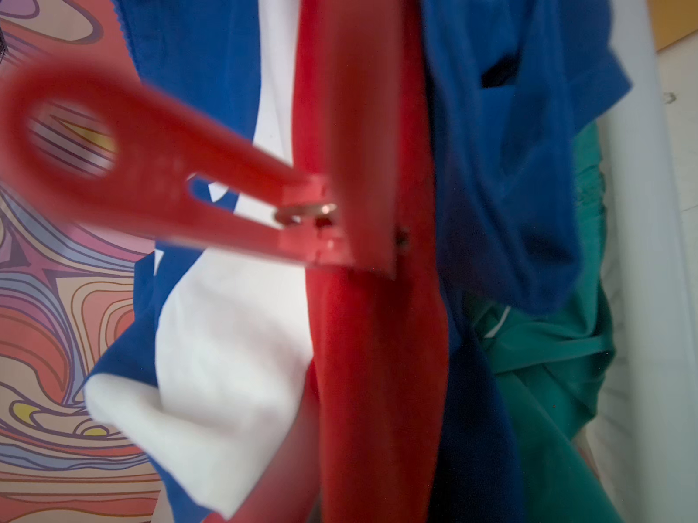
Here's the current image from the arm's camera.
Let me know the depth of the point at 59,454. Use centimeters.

53.0 cm.

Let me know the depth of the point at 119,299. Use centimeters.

56.0 cm.

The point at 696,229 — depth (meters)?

0.141 m.

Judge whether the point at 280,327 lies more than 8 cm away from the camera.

Yes.

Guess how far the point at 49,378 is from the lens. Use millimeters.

515 mm.

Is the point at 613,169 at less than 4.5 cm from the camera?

No.

